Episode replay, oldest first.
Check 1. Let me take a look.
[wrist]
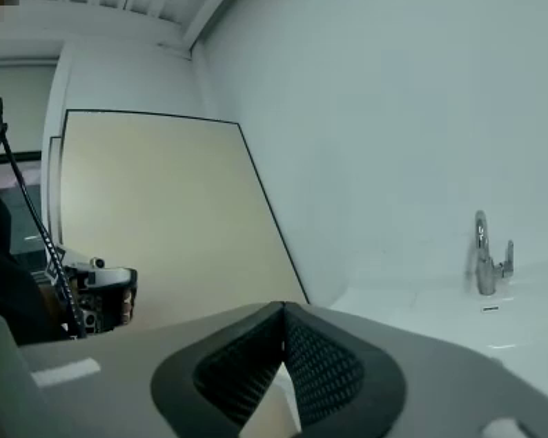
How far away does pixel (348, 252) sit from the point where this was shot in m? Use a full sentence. The depth of pixel (348, 252) is 0.847 meters.
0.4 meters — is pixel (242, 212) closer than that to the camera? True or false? False
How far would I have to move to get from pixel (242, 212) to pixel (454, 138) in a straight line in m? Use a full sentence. Taking depth into account, pixel (242, 212) and pixel (454, 138) are 0.906 meters apart.
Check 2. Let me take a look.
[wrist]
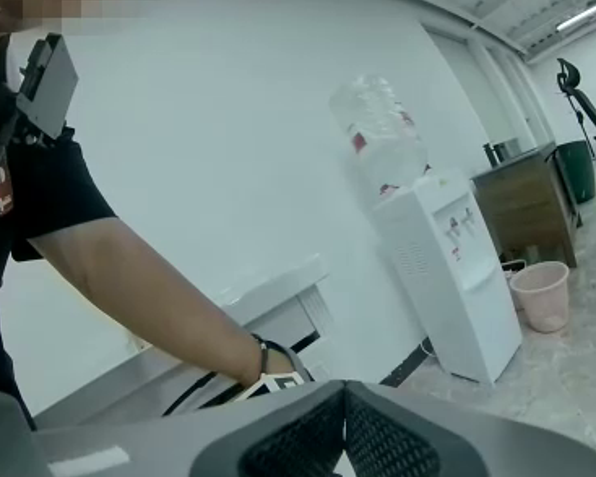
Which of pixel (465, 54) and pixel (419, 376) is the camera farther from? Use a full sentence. Of pixel (465, 54) and pixel (419, 376), the one farther from the camera is pixel (465, 54).
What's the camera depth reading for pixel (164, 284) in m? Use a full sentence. In this image, the depth of pixel (164, 284) is roughly 0.290 meters.
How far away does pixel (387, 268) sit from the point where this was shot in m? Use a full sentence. Pixel (387, 268) is at a depth of 1.158 meters.
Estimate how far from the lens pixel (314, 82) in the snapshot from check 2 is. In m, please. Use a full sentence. Judging by eye, pixel (314, 82) in the snapshot from check 2 is 1.262 meters from the camera.
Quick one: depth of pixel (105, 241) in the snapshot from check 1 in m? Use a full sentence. The camera sees pixel (105, 241) in the snapshot from check 1 at a depth of 0.612 meters.
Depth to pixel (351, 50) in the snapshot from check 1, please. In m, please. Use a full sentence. The range from the camera to pixel (351, 50) in the snapshot from check 1 is 0.652 meters.
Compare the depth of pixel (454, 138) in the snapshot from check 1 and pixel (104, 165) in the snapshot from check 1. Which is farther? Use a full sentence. Of pixel (454, 138) in the snapshot from check 1 and pixel (104, 165) in the snapshot from check 1, the one sitting further away is pixel (104, 165) in the snapshot from check 1.
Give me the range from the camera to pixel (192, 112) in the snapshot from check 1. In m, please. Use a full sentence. Along the camera's viewing axis, pixel (192, 112) in the snapshot from check 1 is 1.395 meters out.
